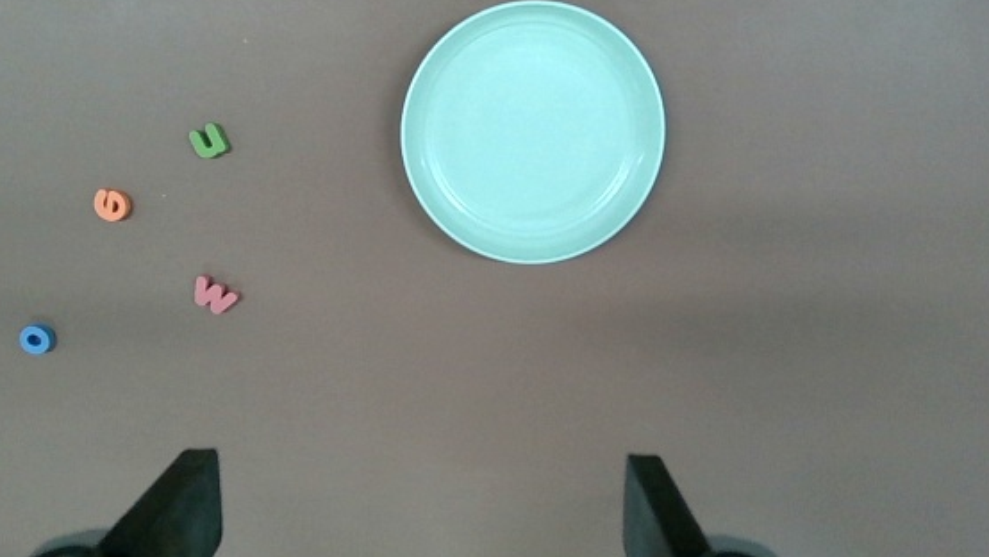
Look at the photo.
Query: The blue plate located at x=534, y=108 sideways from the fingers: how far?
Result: 6.1 cm to the right
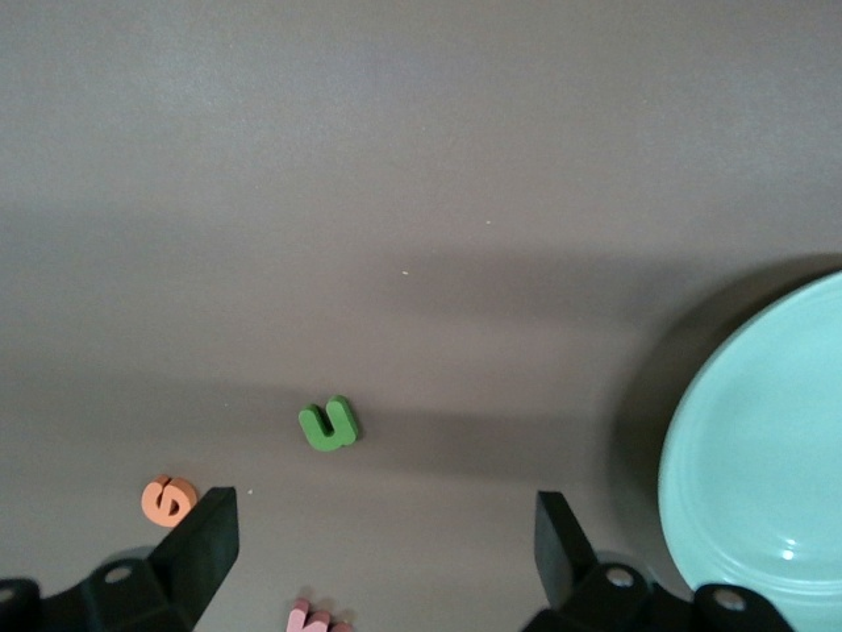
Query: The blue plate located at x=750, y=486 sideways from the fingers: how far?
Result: 17.5 cm to the right
